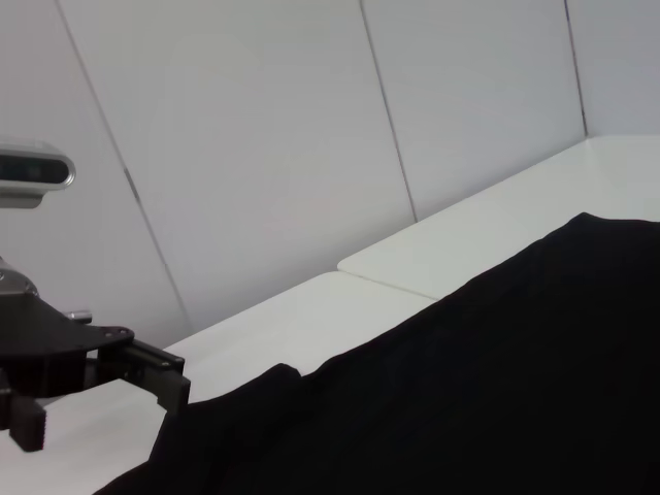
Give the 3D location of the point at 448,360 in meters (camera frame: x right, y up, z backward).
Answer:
(0.102, -0.101, -0.569)

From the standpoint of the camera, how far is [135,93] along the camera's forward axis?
31.16 inches

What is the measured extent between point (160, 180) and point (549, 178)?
23.35 inches

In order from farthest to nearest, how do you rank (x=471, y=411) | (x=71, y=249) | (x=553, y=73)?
(x=553, y=73) → (x=71, y=249) → (x=471, y=411)

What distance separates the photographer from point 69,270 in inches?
31.07

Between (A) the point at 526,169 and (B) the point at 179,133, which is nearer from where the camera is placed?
(B) the point at 179,133

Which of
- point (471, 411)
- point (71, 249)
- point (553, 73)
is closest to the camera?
point (471, 411)

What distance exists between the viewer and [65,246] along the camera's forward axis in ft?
2.567

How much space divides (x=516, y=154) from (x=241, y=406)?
2.301 feet

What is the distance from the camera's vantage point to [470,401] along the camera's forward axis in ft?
1.647

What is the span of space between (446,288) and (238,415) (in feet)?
0.922

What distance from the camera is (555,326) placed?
571 millimetres

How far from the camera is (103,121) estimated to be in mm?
780

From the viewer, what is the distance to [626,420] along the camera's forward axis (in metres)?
0.431

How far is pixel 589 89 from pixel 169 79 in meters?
0.708

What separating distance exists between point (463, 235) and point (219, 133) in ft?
1.190

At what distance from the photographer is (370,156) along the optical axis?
95.3 centimetres

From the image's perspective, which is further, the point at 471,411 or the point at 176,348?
the point at 176,348

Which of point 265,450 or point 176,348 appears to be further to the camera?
point 176,348

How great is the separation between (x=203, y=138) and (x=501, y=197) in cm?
46.1

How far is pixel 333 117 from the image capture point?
91.4cm

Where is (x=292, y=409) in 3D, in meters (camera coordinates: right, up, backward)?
(-0.039, -0.144, -0.563)

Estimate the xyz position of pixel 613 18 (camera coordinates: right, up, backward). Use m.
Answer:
(0.435, 0.364, -0.990)
